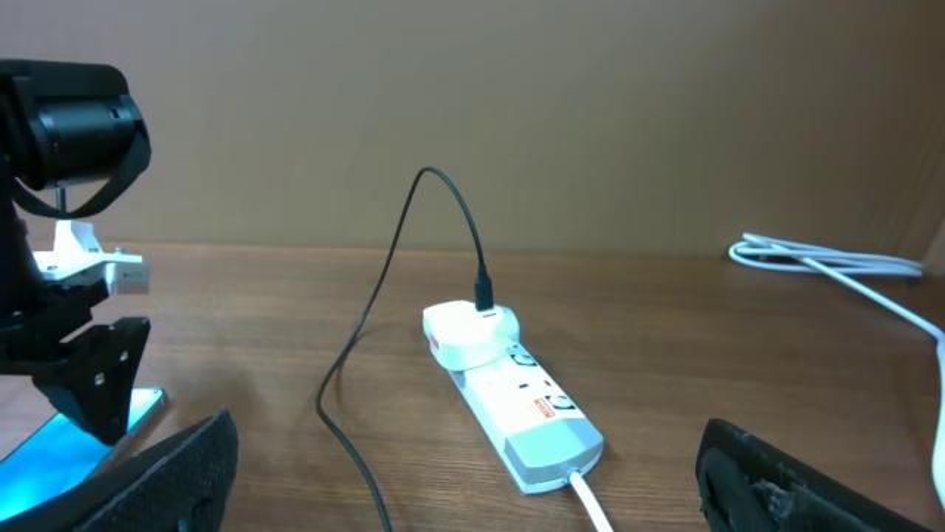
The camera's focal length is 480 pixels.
Query: If this photo were mirrored top-to-bottom, would the white adaptor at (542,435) appear on the left or right of the phone?
Result: Right
Query: Of right or left, which half of the picture lacks the phone?
Result: Right
